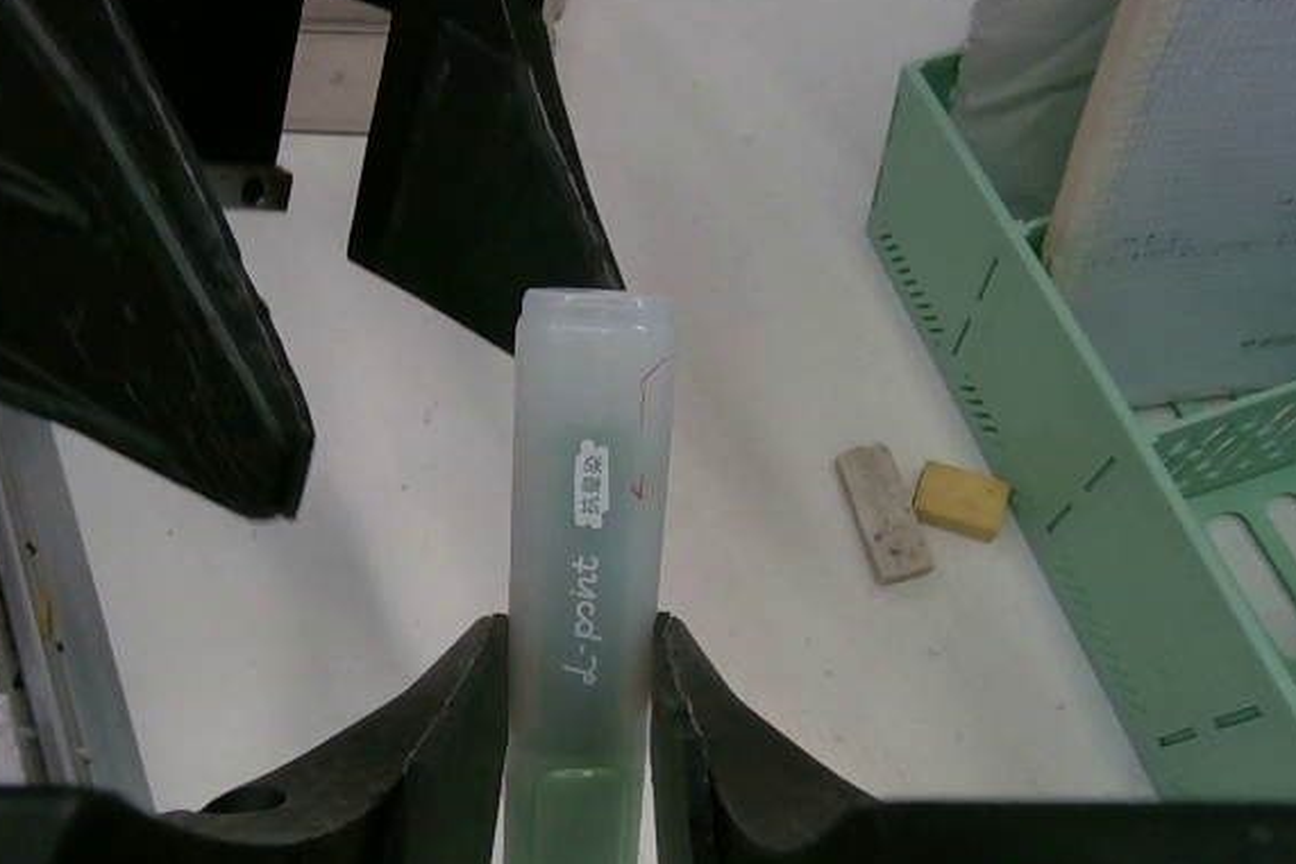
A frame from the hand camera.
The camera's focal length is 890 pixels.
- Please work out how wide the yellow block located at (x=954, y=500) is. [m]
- About 0.032 m.
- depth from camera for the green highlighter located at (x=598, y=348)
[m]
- The depth is 0.124 m.
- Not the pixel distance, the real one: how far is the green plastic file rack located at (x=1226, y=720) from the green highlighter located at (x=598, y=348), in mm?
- I'd say 233 mm.
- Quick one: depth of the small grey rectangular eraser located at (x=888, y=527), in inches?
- I'd estimate 13.1 in.
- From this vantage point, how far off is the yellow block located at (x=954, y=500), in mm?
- I'd say 334 mm.
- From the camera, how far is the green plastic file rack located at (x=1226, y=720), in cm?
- Roughly 25.3 cm.
